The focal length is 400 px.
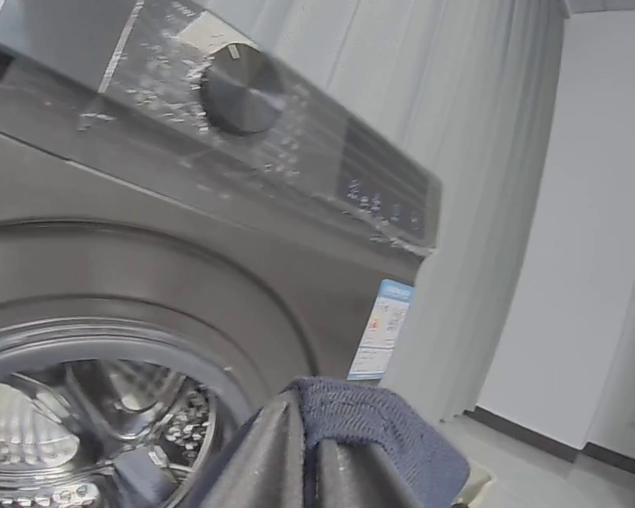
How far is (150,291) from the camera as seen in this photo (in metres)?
0.261

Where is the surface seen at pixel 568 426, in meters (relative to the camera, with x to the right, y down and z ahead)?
(1.404, 1.014, 2.035)

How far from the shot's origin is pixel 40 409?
19.35 inches

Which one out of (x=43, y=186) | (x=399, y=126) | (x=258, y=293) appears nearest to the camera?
(x=43, y=186)

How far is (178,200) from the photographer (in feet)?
0.799

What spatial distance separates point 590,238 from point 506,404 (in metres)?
1.107

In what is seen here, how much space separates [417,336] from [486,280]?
63.0 centimetres

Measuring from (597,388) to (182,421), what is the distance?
230.4 centimetres

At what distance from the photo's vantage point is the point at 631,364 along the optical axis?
2.022 meters

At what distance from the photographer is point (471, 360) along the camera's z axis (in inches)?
84.11

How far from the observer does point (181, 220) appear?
0.249 m

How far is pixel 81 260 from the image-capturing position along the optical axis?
0.224 m

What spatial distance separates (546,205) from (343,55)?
2003 millimetres

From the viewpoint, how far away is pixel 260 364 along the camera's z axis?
346mm

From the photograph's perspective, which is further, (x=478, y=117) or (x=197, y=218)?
(x=478, y=117)

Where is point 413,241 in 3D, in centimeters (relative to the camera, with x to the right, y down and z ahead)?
(10.1, -1.2, 42.1)

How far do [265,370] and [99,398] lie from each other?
0.362 m

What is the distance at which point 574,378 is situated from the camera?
2.083 metres

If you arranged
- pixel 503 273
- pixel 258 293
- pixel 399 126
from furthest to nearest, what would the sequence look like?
1. pixel 503 273
2. pixel 399 126
3. pixel 258 293

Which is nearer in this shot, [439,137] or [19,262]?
[19,262]

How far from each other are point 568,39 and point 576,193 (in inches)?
50.12

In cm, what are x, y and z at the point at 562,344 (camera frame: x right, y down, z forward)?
(142.0, 56.7, 217.1)

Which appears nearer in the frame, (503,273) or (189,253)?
(189,253)
